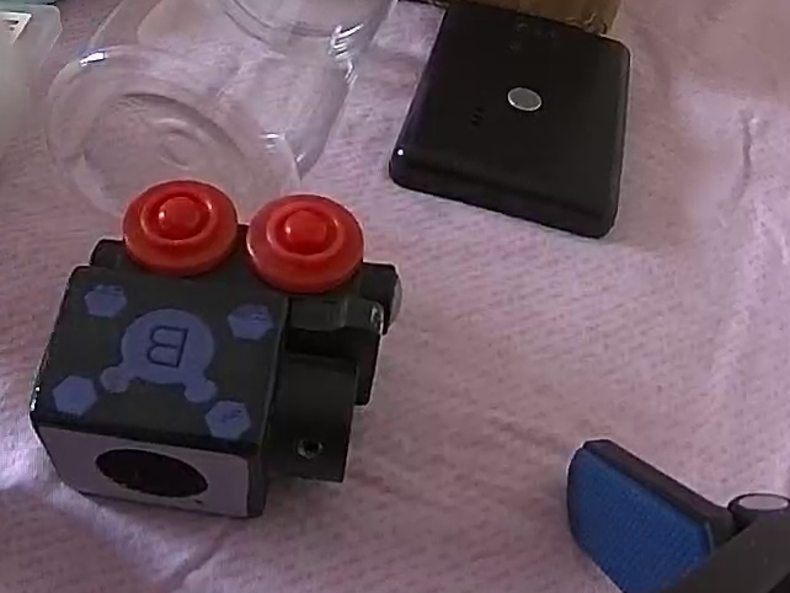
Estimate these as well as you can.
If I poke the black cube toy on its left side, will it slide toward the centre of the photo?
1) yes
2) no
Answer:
1)
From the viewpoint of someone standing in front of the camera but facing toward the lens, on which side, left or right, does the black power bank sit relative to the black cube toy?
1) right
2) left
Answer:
2)
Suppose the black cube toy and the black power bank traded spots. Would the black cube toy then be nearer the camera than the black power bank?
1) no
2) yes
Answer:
1)
